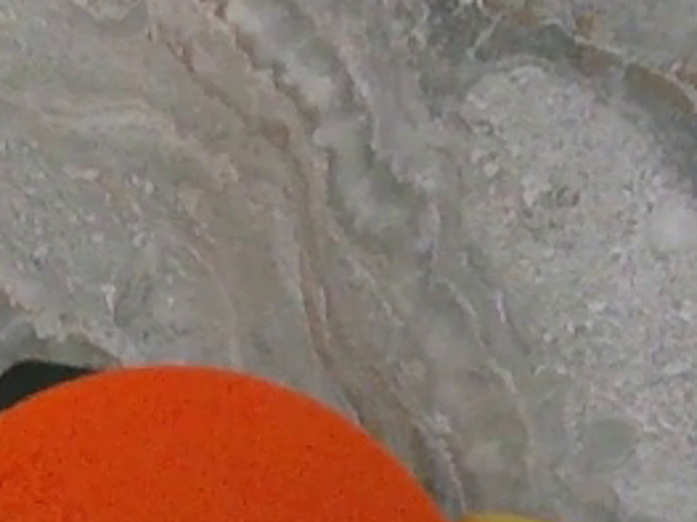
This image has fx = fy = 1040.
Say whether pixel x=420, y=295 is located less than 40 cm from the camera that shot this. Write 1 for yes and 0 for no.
1
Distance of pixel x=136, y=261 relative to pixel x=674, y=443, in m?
0.160 m
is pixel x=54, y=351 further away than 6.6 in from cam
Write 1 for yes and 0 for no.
1
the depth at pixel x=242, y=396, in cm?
8.3 cm
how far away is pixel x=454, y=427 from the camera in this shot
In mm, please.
280 mm
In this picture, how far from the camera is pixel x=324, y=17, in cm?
32.0 cm
